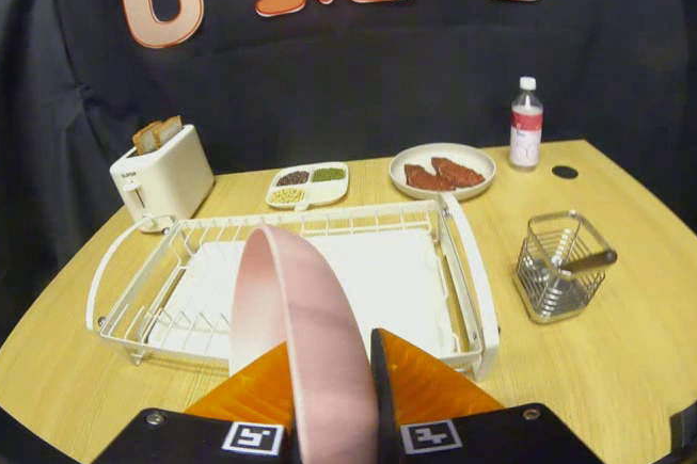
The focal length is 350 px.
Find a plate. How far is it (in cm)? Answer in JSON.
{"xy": [461, 153], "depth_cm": 68.2}
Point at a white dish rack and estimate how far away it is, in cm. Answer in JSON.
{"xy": [399, 259], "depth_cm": 43.9}
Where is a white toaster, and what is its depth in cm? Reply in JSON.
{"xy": [162, 179], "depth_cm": 54.9}
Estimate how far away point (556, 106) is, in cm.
68.8
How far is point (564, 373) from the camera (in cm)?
23.2
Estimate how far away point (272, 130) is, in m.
0.843
